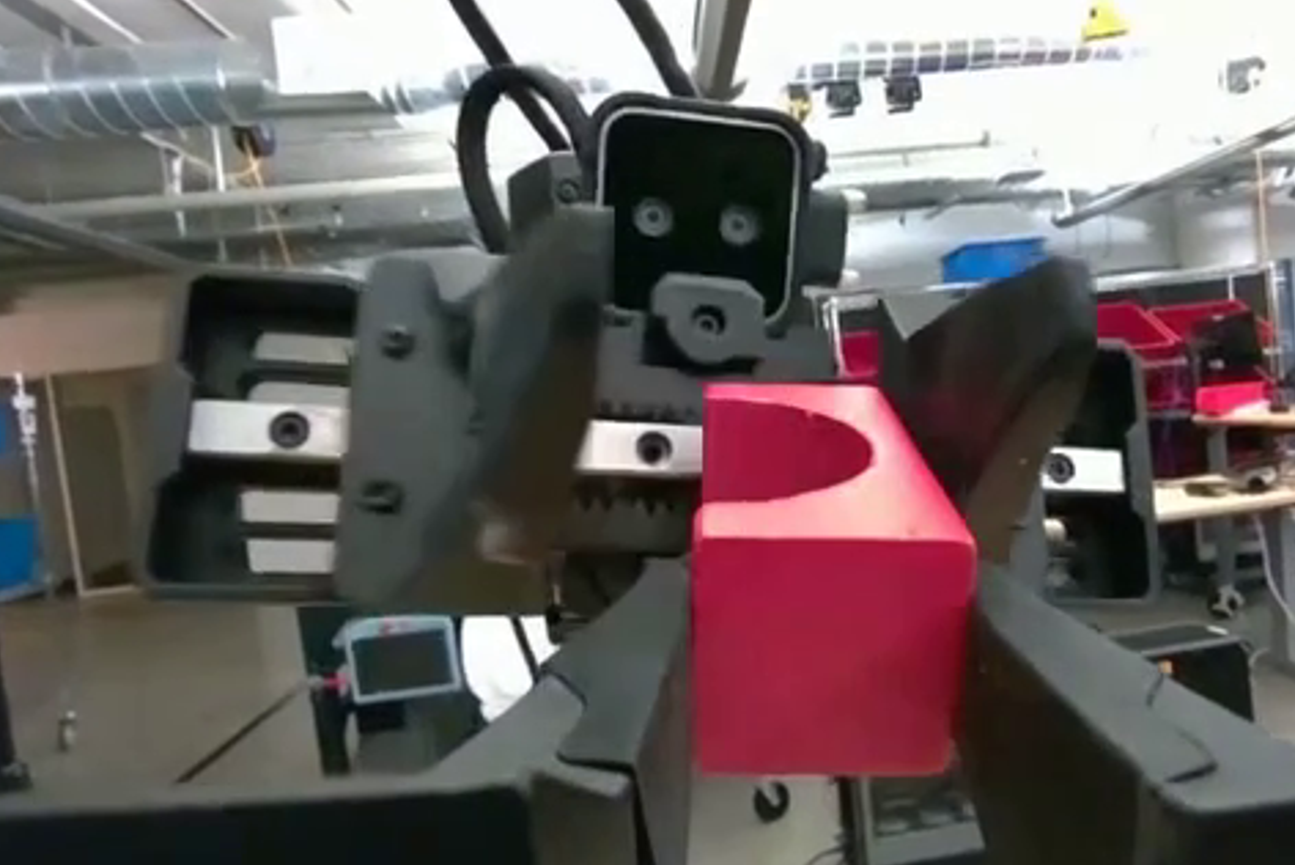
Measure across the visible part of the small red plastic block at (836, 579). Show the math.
Actual span ≈ 3.0 cm
Edges: (692, 579), (975, 579)
Apparent span = 975 - 692 = 283 px
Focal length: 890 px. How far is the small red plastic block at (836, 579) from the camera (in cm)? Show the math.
Depth = focal length * actual span / apparent span = 890 * 3.0 / 283 = 9.4 cm
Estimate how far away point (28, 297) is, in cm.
495.7
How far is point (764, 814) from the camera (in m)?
2.750
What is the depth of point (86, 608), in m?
5.493
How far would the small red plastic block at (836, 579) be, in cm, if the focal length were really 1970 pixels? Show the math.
Depth = focal length * actual span / apparent span = 1970 * 3.0 / 283 = 20.9 cm
